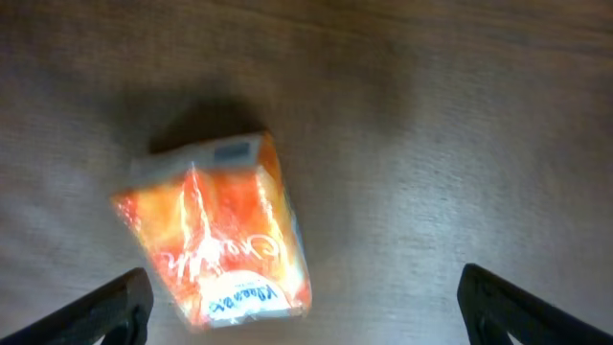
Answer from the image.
* **jaw tip to the packet distance:** 39 mm
